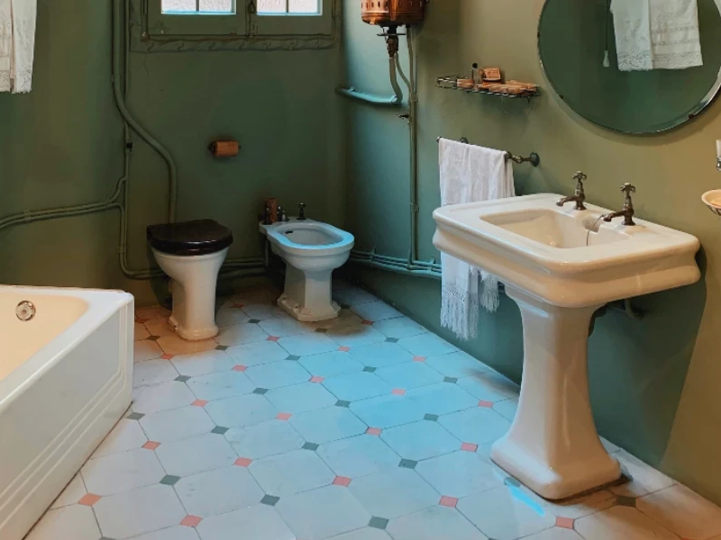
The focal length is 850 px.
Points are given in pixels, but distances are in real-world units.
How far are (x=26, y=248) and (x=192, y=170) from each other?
0.92 m

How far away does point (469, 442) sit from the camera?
304 cm

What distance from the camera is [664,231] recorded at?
262 cm

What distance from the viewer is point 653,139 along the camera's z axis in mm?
2674

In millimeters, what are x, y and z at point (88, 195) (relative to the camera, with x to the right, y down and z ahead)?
(-1272, -348, 3977)

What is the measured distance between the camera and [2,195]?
359 centimetres

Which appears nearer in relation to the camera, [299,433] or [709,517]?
[709,517]

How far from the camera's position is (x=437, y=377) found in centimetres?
355

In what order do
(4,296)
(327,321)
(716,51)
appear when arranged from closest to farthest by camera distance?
(716,51)
(4,296)
(327,321)

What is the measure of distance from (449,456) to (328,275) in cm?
144

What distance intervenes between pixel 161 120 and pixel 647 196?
2428mm

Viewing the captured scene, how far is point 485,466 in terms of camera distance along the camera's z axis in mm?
2877

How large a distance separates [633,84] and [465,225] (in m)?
0.69

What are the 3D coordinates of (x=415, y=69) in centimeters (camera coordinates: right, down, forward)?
(25, -89, 379)

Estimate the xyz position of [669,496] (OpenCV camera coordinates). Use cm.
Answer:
(98, 72, 271)

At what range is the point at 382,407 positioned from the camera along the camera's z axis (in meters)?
3.29

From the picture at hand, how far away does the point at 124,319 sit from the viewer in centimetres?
314

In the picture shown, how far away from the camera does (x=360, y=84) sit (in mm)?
4313

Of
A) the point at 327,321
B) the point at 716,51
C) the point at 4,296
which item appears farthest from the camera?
the point at 327,321

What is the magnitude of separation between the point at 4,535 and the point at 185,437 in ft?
2.64

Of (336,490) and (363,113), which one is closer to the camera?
(336,490)

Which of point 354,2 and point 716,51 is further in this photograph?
point 354,2

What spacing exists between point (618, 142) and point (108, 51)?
240 cm
